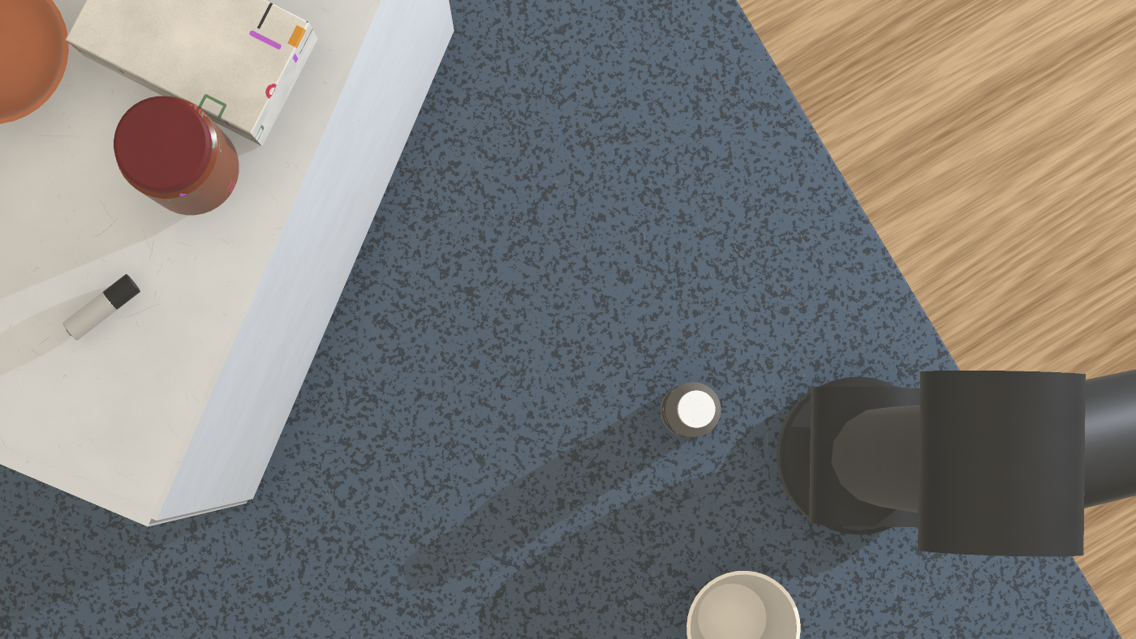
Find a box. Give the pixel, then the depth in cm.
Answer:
(202,53), 143.7 cm

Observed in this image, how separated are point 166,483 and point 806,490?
677 mm

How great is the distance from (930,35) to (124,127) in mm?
1512

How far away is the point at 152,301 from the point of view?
149.1 centimetres

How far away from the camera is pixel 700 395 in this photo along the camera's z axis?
1911mm

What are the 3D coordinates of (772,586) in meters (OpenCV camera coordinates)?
(0.166, 0.217, 1.928)

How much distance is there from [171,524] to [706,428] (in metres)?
0.463

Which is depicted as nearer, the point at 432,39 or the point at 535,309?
the point at 432,39

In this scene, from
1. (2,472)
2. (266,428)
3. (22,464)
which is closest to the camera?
(22,464)

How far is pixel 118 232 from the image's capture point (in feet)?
4.898

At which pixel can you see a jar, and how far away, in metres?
[176,155], 1.366 metres

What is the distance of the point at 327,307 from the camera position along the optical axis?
1.962 metres

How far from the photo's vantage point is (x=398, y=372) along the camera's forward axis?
202.2 centimetres

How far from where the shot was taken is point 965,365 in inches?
105.80

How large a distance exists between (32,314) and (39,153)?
10.1 centimetres

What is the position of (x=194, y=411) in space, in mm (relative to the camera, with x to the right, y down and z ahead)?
(-234, 58, 1488)

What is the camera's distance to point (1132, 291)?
2.695 meters

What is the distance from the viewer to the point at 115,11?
143.8 cm

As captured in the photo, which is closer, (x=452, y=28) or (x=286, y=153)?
(x=286, y=153)
